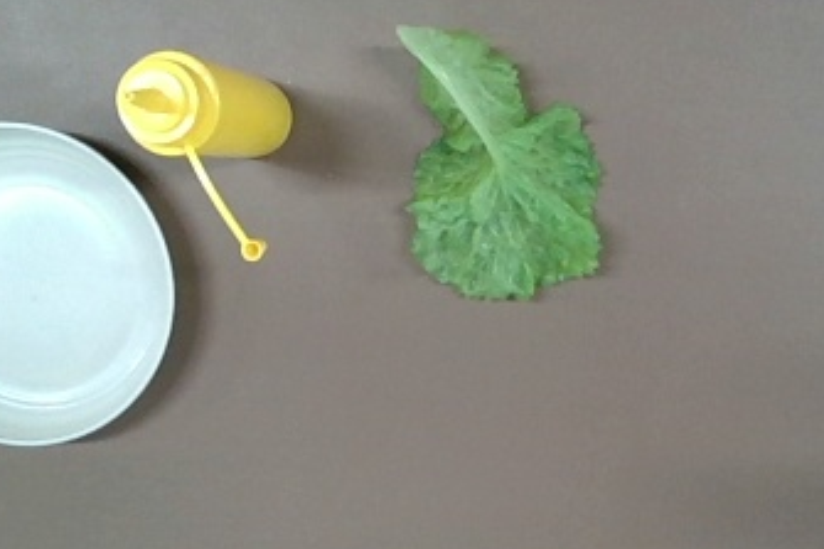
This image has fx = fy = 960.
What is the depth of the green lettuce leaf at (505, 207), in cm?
55.7
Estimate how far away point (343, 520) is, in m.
0.602
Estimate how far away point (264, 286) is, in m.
0.585
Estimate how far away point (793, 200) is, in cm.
55.6
